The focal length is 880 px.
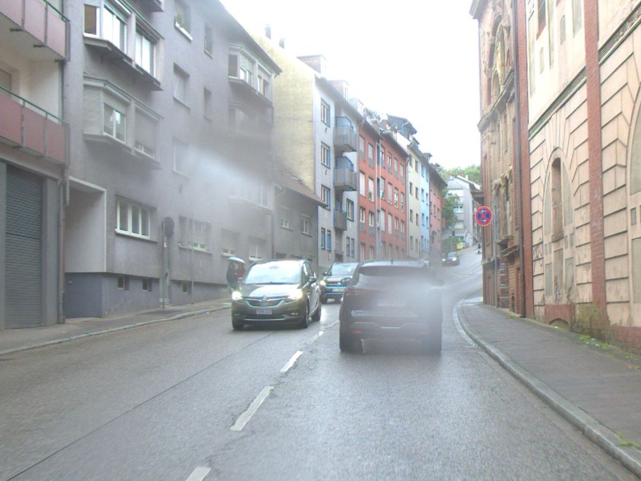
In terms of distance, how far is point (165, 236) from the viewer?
33.1m

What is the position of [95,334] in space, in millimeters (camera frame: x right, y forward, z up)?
(-5395, 21625, -2163)

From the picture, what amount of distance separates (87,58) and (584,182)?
1601 cm

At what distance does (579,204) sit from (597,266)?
1.81 meters

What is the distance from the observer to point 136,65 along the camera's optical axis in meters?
29.3

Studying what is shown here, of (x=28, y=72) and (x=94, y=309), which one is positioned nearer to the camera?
(x=28, y=72)

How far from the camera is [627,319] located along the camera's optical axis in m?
14.1

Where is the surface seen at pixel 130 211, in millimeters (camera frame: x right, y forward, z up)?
(-6439, 30568, 935)

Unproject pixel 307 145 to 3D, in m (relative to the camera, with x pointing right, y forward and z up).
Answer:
(-0.81, 57.42, 5.85)

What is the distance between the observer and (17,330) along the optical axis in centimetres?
2213

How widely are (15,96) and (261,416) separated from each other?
58.4 feet

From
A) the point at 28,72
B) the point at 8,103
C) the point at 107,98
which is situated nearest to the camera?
the point at 8,103

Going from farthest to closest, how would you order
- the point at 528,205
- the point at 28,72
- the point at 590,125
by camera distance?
the point at 28,72, the point at 528,205, the point at 590,125

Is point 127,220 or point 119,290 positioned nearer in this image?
point 119,290

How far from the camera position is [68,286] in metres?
27.9

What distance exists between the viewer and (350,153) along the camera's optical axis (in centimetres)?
6708

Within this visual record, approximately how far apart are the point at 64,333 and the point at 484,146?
15.7 metres

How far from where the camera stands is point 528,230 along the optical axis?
22.9 m

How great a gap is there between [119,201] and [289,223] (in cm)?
2263

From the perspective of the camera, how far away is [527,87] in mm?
22375

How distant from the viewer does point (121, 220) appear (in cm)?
2971

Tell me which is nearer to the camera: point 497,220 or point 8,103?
point 8,103

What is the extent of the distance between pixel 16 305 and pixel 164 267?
36.1ft
